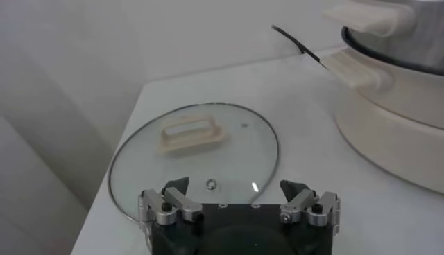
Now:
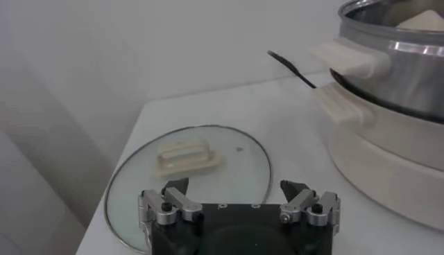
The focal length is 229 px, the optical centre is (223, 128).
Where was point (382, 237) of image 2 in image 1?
[396, 205]
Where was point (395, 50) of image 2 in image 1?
[419, 3]
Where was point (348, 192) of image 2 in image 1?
[359, 164]
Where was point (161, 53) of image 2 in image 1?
[161, 30]
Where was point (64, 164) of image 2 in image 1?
[64, 149]
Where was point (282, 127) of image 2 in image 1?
[288, 102]
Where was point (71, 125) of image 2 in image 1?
[69, 108]
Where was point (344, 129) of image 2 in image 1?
[356, 98]
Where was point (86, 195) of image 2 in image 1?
[87, 180]
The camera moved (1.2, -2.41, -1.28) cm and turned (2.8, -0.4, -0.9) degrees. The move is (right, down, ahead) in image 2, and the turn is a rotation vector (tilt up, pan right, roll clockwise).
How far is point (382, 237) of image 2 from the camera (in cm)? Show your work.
Match in image 1: (396, 205)
Lens distortion: small
Without the rotation = (396, 205) rotated by (-2.8, 0.4, 0.9) degrees = (400, 221)
Parallax in x = 400 - 382 = 18 px
Pixels from centre = 400 - 223 = 177 px
Depth = (focal length · move right - pixels from centre · move ahead) / parallax = (229 · 1.2 - 177 · (-1.28)) / 18 = (274.8 - (-226.56)) / 18 = 501.36 / 18 = 27.9 cm
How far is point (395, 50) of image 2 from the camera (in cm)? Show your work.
Match in image 1: (419, 3)
Lens distortion: small
Without the rotation = (419, 3) rotated by (-2.8, 0.4, 0.9) degrees = (419, 19)
Parallax in y = 19 - 50 = -31 px
Pixels from centre = 19 - 128 = -109 px
Depth = (focal length · move down - pixels from centre · move ahead) / parallax = (229 · (-2.41) - (-109) · (-1.28)) / (-31) = (-551.89 - 139.52) / (-31) = -691.41 / (-31) = 22.3 cm
